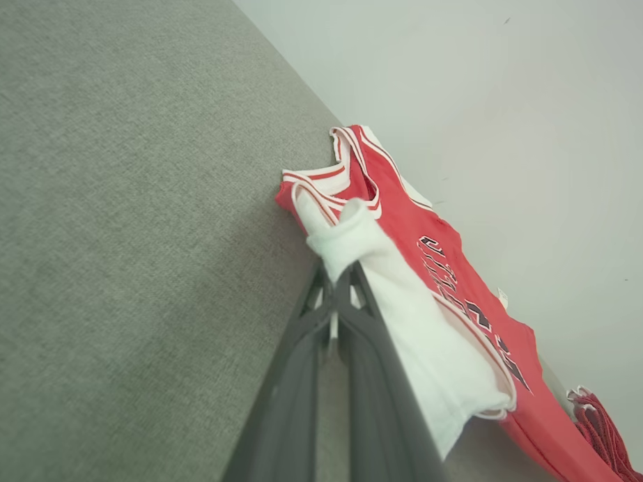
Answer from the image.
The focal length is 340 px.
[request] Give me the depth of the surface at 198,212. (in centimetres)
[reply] It's 17.6 cm away.
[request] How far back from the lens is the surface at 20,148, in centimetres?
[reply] 13.3 cm.
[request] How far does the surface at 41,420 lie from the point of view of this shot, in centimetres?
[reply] Maybe 10.2 cm.
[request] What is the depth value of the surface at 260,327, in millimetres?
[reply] Close to 170 mm.
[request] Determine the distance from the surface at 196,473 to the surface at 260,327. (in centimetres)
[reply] They're about 6.7 cm apart.
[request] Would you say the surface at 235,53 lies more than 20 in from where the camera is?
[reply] No
